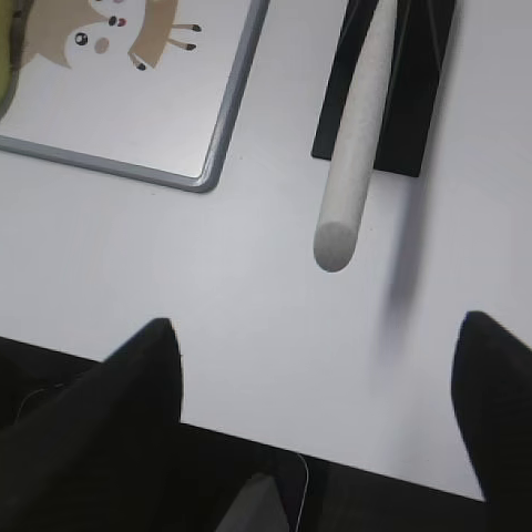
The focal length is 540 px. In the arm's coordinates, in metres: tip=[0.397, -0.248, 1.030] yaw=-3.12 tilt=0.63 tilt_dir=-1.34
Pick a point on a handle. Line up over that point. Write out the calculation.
Handle: pixel (360, 126)
Where the gripper would land: (370, 351)
Gap right in the image ≈ 0.005 m
Gap up in the image ≈ 0.095 m
Image right, in the arm's axes = (cos(yaw), sin(yaw)) = (cos(-3.12), sin(-3.12)) = (-1.000, -0.022)
Image up, in the arm's axes = (-sin(yaw), cos(yaw)) = (0.022, -1.000)
Move = gap right × image right + gap up × image up = 0.005 × (-1.000, -0.022) + 0.095 × (0.022, -1.000) = (-0.003, -0.095) m
Goal = tip + move = (0.397, -0.248) + (-0.003, -0.095) = (0.394, -0.343) m
Length of the move = √((-0.003)² + (-0.095)²) = 0.095 m
Lined up before moving (within 0.02 m)? 0.095 ≥ 0.02, so no
